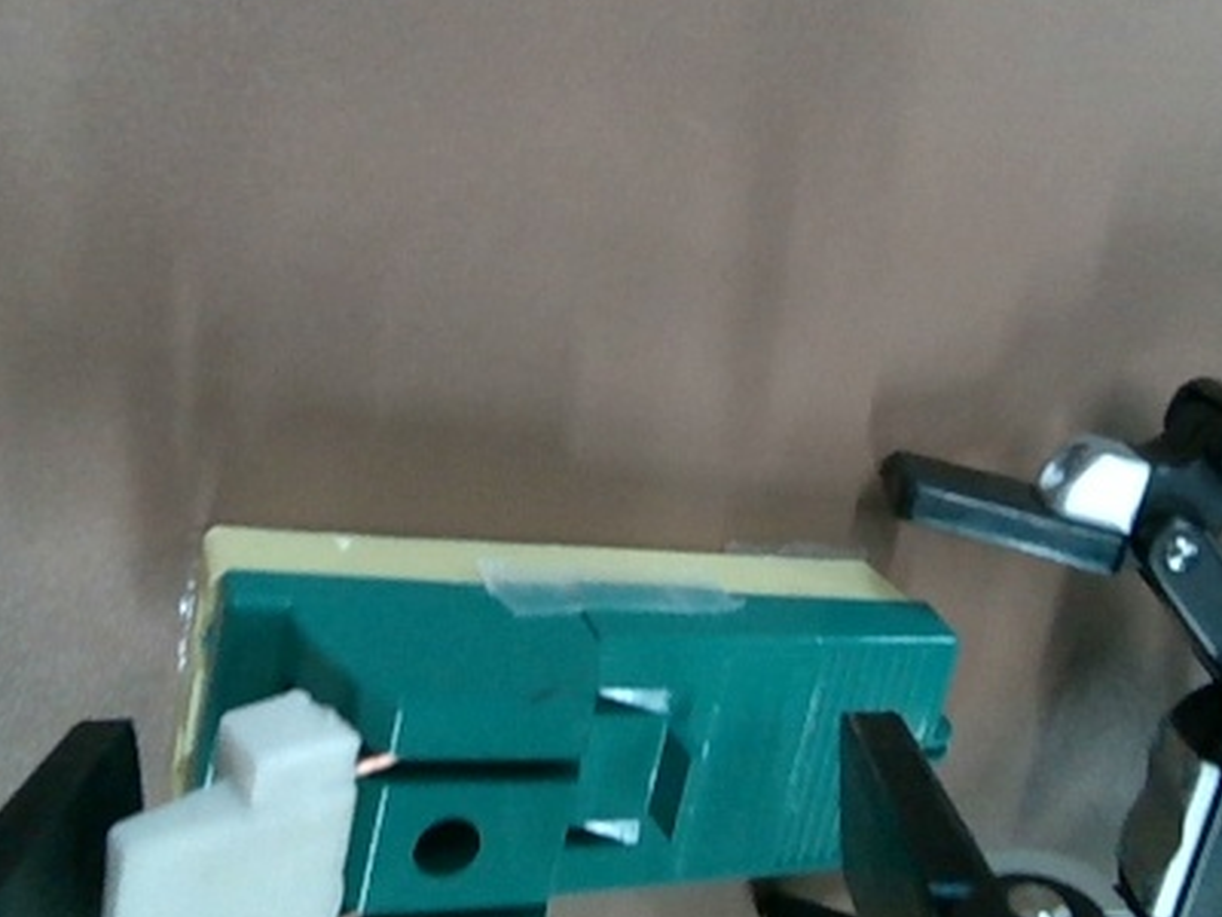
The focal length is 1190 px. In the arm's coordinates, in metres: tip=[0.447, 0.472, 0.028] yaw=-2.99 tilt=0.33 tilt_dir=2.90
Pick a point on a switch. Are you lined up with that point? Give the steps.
Switch: pixel (630, 744)
Spot straight below the gripper: (494, 735)
Error right in the image ≈ 0.021 m
Error up in the image ≈ -0.007 m
Image right, in the arm's axes = (cos(yaw), sin(yaw)) = (cos(-2.99), sin(-2.99)) = (-0.989, -0.151)
Image up, in the arm's axes = (-sin(yaw), cos(yaw)) = (0.151, -0.989)
Move = error right × image right + error up × image up = 0.021 × (-0.989, -0.151) + (-0.007) × (0.151, -0.989) = (-0.022, 0.004) m
New position = tip + move = (0.447, 0.472) + (-0.022, 0.004) = (0.425, 0.476) m
Distance to move = √((-0.022)² + 0.004²) = 0.022 m
Lined up (within 0.02 m)? 0.022 ≥ 0.02, so no
